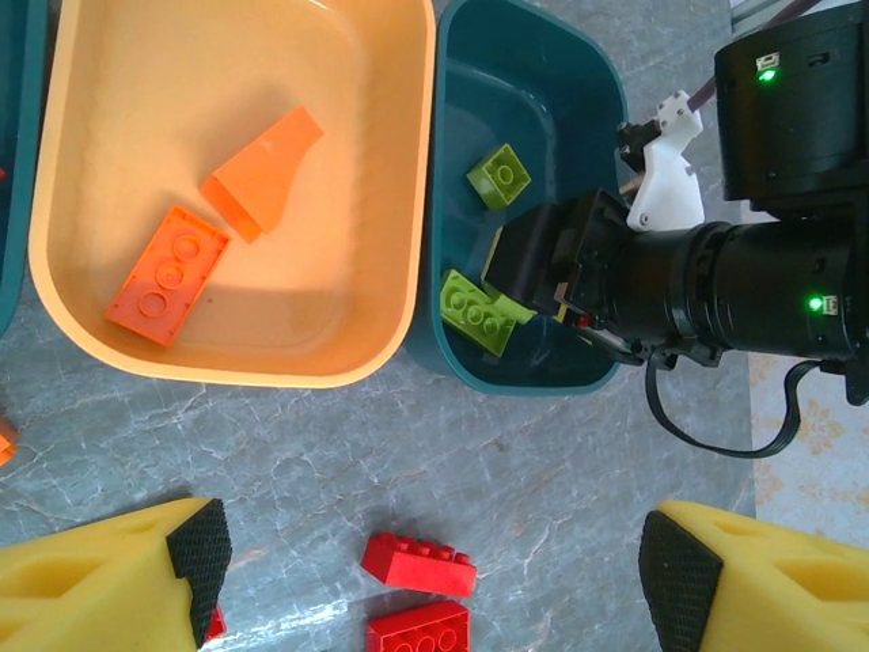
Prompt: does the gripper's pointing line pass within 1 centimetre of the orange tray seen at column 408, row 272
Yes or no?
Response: No

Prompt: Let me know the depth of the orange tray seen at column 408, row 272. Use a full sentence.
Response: The camera sees the orange tray seen at column 408, row 272 at a depth of 27.6 centimetres.

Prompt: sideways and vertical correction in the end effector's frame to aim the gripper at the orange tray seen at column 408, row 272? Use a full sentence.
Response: To center the orange tray seen at column 408, row 272 on the tool axis, the gripper moves 1.4 centimetres to the left and 2.3 centimetres down.

